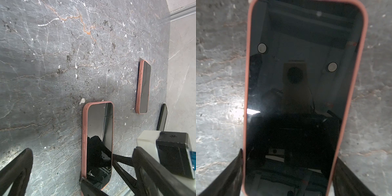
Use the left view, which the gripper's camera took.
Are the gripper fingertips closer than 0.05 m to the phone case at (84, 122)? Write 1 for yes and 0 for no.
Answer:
0
